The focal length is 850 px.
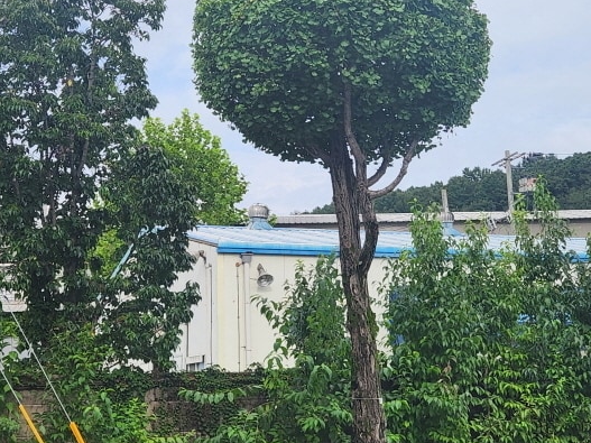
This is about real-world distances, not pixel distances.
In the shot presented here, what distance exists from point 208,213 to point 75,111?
2060 cm

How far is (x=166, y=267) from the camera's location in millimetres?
9343

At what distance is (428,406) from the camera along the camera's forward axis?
814 cm

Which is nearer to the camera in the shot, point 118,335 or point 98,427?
point 98,427

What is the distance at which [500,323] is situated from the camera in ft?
28.7

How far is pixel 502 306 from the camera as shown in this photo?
872cm

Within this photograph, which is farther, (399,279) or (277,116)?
(399,279)

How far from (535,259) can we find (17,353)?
5.39m

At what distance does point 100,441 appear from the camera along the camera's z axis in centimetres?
744

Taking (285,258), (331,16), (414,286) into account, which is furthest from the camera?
(285,258)

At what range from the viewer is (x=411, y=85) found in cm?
702

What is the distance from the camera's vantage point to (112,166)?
9417 mm

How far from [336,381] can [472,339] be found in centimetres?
143

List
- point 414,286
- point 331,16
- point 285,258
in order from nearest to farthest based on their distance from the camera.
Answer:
1. point 331,16
2. point 414,286
3. point 285,258

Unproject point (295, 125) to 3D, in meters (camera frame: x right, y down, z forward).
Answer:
(0.00, -0.82, 7.18)

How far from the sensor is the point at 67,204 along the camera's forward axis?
919 centimetres

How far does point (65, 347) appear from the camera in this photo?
7.76m

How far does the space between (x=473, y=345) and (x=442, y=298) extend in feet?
1.78

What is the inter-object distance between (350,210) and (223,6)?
2.07 m

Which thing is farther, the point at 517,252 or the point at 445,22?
the point at 517,252

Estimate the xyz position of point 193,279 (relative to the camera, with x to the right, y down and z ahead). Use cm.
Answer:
(-172, 98, 1452)

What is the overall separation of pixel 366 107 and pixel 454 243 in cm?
241

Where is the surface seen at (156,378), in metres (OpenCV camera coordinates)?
(-1.30, 1.46, 8.11)
